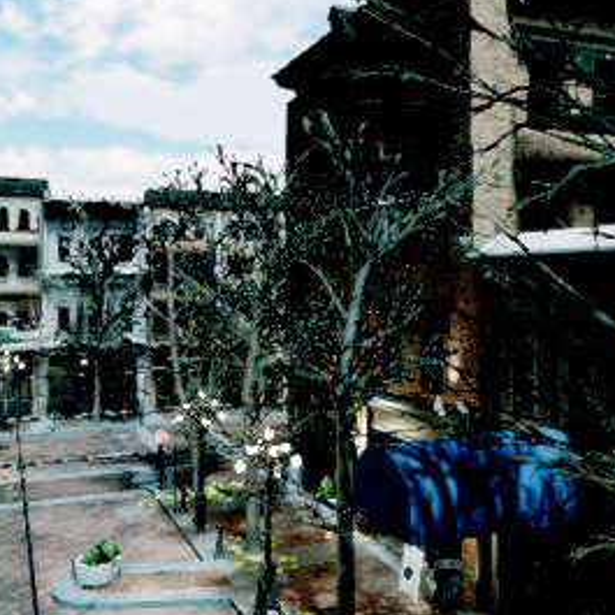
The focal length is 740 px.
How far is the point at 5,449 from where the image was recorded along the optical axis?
31.8 m

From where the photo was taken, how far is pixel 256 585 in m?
17.3

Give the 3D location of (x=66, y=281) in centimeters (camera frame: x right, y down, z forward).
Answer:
(-1200, -142, 3708)

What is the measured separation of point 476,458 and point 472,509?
82cm

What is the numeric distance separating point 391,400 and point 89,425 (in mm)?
21497

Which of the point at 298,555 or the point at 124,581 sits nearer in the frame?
the point at 124,581

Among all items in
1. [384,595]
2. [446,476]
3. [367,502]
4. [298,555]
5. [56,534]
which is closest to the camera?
[446,476]

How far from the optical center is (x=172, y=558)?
1940 centimetres

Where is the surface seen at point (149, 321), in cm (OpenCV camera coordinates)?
(-860, 60, 4085)

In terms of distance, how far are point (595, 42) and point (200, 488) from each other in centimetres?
1551

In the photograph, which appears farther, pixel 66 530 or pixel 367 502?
pixel 66 530

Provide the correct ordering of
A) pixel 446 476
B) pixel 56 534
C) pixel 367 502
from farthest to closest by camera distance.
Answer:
pixel 56 534 → pixel 367 502 → pixel 446 476

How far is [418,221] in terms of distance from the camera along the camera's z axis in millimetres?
14508

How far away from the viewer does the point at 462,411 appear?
1562 cm

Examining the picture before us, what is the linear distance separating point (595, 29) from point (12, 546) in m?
19.6

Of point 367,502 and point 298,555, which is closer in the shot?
point 367,502

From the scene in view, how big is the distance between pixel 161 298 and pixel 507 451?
31060mm

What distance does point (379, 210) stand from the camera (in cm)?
1416

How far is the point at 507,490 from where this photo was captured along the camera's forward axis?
38.7 ft

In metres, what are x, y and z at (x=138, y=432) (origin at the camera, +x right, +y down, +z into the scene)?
(-7.80, 5.64, 34.98)

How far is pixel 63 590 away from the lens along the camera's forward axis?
17065 millimetres

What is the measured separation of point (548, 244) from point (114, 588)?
39.5ft

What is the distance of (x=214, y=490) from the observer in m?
24.9
